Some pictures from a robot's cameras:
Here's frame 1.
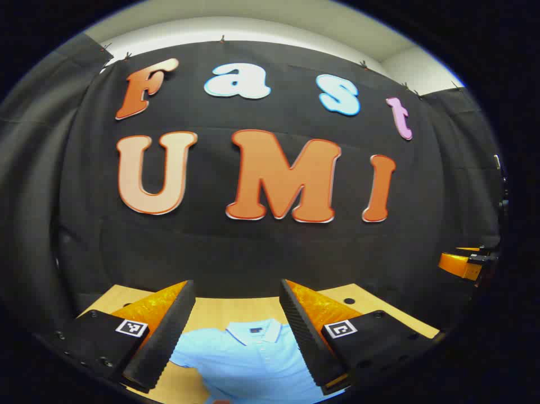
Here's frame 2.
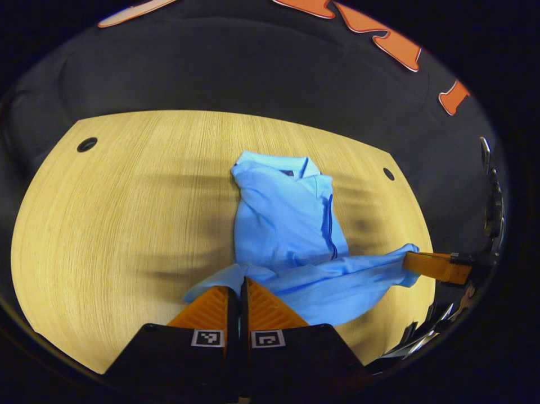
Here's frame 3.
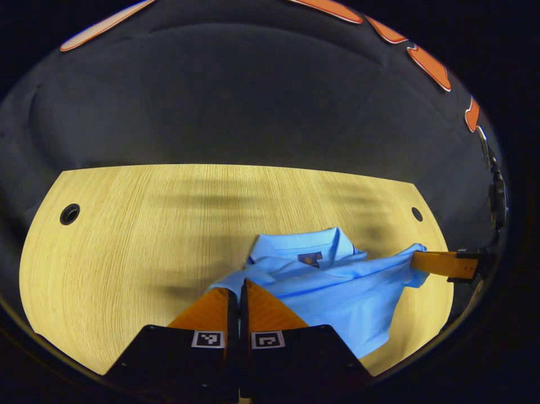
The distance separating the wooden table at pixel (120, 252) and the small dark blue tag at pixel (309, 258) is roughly 29.1 centimetres.
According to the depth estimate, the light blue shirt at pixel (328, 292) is 20.5 centimetres from the camera.
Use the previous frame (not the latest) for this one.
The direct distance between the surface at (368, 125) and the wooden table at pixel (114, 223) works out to 66.6 centimetres.
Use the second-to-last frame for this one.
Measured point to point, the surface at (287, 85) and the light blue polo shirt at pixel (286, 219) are 33.0 centimetres apart.
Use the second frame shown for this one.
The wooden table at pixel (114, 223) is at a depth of 19.2 centimetres.
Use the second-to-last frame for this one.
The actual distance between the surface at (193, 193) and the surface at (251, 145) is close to 18.9 centimetres.
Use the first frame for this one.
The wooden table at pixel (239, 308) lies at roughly 55.8 centimetres from the camera.
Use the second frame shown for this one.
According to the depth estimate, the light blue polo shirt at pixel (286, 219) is 27.3 centimetres from the camera.
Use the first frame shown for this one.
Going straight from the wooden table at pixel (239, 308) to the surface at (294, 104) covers 88.0 centimetres.
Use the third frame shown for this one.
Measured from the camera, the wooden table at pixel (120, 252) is 18.9 centimetres away.
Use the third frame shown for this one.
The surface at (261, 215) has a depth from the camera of 30.2 centimetres.
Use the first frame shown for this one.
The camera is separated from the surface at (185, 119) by 52.6 centimetres.
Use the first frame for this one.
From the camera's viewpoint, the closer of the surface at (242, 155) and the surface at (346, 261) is the surface at (242, 155).
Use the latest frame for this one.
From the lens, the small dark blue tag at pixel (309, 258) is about 25.9 centimetres away.
